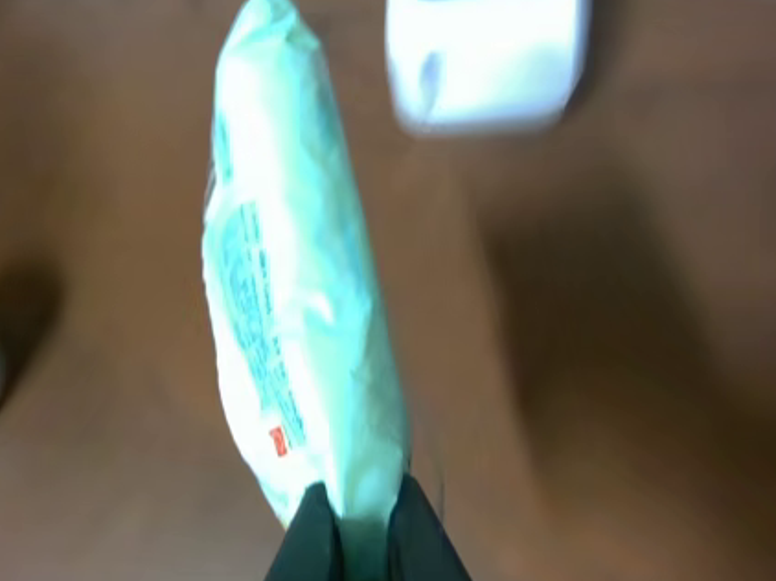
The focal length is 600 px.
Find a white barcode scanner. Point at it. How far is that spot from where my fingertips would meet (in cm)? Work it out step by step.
Where the fingertips would meet: pixel (352, 531), depth: about 9.5 cm
White barcode scanner: pixel (490, 52), depth: about 26.9 cm
Ahead = object depth - fingertip depth = 26.9 - 9.5 = 17.4 cm
Right of the fingertips: about 6.2 cm
Down from the fingertips: about -15.2 cm
Straight-line distance = sqrt(ahead^2 + right^2 + down^2) = sqrt(17.4^2 + 6.2^2 + (-15.2)^2) = 23.9 cm
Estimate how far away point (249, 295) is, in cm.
10.1
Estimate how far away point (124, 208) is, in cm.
35.6
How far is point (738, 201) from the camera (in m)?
0.269
